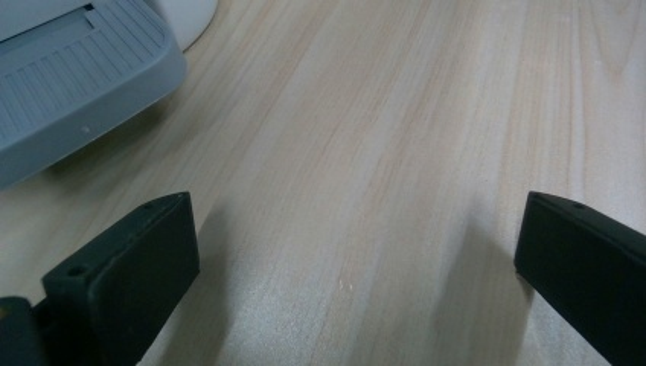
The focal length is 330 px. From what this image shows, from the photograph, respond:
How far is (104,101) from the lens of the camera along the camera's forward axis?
8.4cm

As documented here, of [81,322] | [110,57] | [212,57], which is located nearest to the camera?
[81,322]

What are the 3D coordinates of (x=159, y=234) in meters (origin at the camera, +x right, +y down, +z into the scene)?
(-0.035, 0.011, 0.070)

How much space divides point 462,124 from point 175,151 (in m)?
0.103

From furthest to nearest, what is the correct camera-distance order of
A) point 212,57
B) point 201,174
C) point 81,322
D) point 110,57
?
point 212,57 → point 201,174 → point 110,57 → point 81,322

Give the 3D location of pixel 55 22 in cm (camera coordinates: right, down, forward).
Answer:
(-7.9, -4.7, 9.7)

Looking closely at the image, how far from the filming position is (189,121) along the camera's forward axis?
0.394ft

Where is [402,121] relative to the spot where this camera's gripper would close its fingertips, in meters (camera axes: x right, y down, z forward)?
(0.020, -0.030, 0.008)

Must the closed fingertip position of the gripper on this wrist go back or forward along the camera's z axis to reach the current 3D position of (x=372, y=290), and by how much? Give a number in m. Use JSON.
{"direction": "back", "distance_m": 0.020}

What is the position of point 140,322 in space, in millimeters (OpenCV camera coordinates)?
(-36, 28, 65)

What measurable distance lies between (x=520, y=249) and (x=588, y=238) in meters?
0.023

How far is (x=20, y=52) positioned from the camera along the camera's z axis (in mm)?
92

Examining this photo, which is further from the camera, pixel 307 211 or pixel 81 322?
pixel 307 211

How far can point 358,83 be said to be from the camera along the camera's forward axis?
13.0 cm

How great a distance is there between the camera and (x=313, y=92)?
12.7 cm

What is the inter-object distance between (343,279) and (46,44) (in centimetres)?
10.7

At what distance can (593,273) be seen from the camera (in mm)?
63

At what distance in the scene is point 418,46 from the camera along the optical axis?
0.460 feet

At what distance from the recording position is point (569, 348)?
8.7 cm

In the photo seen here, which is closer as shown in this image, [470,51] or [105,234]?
[105,234]

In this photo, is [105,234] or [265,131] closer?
[105,234]

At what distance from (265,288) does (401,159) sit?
0.061 m

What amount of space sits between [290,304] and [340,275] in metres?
0.016

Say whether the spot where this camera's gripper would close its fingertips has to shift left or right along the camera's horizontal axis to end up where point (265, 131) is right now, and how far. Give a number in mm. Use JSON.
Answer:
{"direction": "left", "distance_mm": 30}

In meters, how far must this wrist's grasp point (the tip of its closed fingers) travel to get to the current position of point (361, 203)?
0.008

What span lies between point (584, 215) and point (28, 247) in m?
0.146

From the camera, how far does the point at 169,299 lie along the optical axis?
7.5cm
